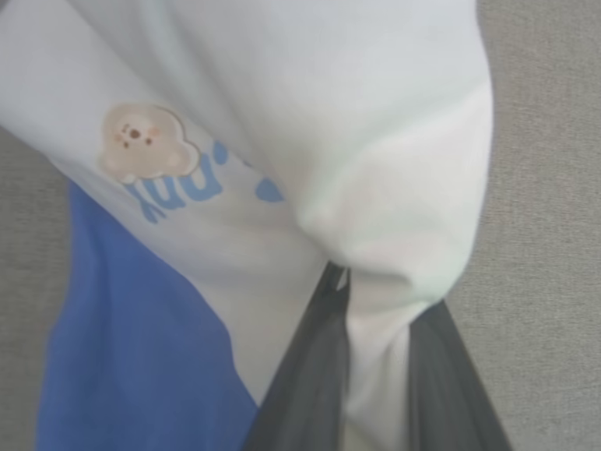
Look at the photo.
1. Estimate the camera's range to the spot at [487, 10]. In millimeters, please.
about 203 mm
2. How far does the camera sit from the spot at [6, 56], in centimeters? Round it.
about 11 cm
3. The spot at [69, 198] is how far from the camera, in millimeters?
about 165 mm
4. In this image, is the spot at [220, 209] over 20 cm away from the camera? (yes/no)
no
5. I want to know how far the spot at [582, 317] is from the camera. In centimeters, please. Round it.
about 19 cm
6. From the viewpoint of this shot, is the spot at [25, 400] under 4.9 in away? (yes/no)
no
